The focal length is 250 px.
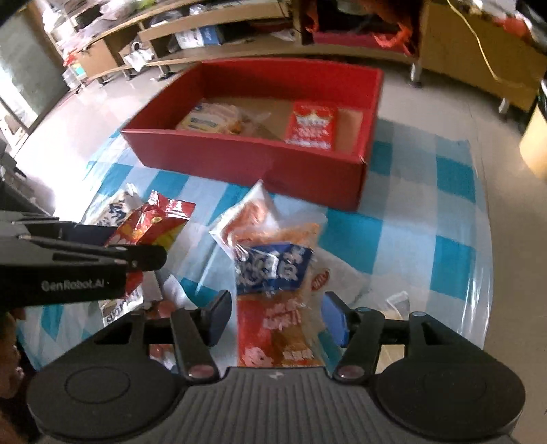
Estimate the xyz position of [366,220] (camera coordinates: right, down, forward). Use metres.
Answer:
(0.083, -0.016, 0.226)

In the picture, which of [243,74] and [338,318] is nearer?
[338,318]

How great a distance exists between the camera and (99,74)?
1.089m

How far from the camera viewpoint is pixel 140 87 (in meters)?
1.030

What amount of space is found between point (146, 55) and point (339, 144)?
3.959ft

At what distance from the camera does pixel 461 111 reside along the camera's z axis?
2.020 ft

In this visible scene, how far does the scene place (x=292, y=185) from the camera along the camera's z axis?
22.4 centimetres

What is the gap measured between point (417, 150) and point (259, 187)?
0.192 m

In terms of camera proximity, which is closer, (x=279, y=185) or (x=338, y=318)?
(x=338, y=318)

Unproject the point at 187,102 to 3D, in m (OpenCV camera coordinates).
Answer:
(-0.135, -0.206, 0.334)

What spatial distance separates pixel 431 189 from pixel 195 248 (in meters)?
0.249

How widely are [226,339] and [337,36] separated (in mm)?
865

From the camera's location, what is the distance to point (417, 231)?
21.2cm

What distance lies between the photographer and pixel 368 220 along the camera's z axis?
0.225m

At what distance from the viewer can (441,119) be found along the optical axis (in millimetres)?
609

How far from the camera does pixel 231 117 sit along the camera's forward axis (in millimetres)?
289

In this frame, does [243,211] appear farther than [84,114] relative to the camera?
No
